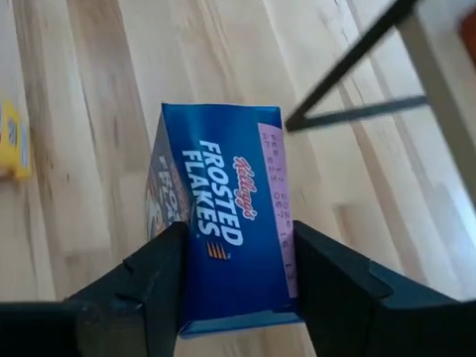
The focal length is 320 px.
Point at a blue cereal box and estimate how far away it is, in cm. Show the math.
Pixel: (216, 179)
Edge pixels: (208, 104), (229, 329)
Size in the image = sqrt((229 - 208)^2 + (329 - 104)^2) = 226 px
Actual size ≈ 6.8 cm
Distance from the camera = focal length * actual size / size in the image = 320 * 6.8 / 226 = 9.6 cm
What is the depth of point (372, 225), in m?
0.272
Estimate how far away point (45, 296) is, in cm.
22.4
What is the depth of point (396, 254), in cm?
26.8
